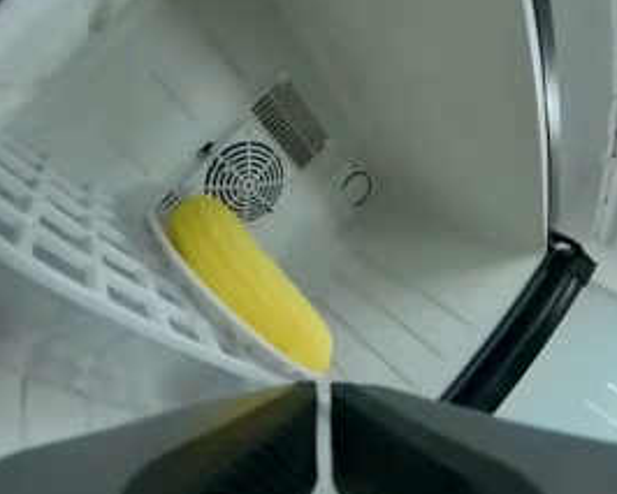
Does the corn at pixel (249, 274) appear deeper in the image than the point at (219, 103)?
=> no
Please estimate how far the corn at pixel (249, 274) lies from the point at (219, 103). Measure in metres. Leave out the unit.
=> 0.156
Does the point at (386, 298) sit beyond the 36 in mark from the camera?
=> no
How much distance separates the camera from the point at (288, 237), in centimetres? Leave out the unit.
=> 40.1
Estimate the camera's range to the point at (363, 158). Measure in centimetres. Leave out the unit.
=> 40.3
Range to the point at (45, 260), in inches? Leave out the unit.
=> 4.8
